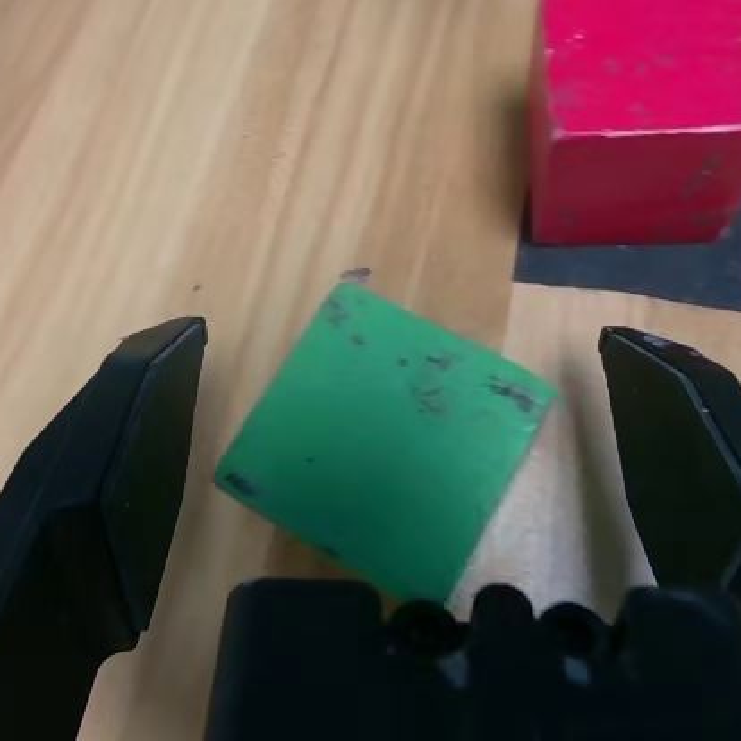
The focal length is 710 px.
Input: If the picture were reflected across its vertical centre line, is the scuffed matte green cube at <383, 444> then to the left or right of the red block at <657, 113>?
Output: right
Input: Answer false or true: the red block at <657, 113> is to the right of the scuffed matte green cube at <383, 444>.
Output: true
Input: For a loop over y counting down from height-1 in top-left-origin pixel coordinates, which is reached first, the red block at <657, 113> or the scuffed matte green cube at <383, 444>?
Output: the scuffed matte green cube
